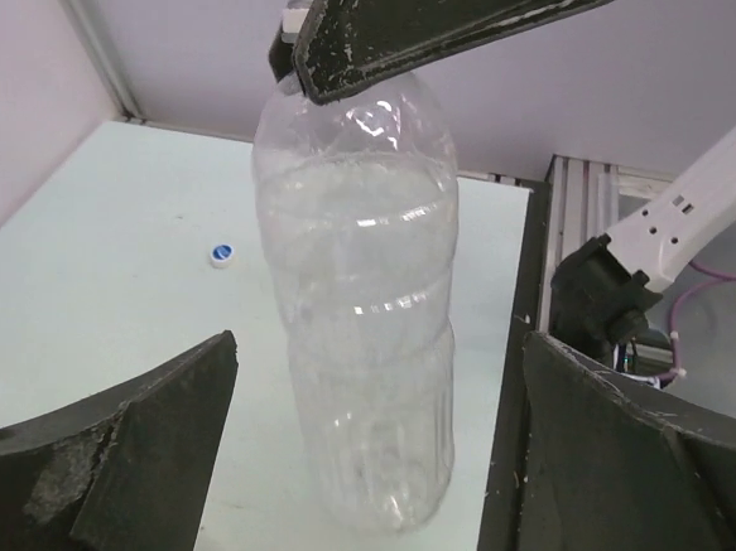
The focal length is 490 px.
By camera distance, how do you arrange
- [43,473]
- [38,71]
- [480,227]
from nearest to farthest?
[43,473] → [480,227] → [38,71]

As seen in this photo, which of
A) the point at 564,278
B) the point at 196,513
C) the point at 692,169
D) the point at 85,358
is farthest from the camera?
the point at 85,358

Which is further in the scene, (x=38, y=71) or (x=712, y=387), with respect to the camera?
(x=38, y=71)

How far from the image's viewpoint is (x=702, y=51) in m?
0.563

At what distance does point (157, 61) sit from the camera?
2.624 feet

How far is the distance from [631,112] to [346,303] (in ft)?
2.170

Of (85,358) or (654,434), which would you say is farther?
(85,358)

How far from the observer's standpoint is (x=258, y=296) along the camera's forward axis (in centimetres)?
60.5

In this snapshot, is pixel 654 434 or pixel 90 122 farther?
pixel 90 122

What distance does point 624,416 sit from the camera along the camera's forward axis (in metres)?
0.085

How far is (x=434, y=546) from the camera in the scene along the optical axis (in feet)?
1.424

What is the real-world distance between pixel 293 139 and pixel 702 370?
56.7cm

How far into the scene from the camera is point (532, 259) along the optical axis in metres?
0.625

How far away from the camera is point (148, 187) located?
0.731m

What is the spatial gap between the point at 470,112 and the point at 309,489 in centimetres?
54.4

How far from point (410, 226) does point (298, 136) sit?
0.118ft

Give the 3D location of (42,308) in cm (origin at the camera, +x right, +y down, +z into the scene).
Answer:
(-39.8, 4.0, 60.9)

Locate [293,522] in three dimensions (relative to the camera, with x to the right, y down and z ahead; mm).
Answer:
(-69, 229, 452)

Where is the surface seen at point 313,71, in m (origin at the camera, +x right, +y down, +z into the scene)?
(-0.012, -0.047, 0.114)

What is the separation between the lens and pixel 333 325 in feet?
0.453

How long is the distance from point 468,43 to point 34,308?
25.95 inches

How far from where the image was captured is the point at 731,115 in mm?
608

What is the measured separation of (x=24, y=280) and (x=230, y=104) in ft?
1.334
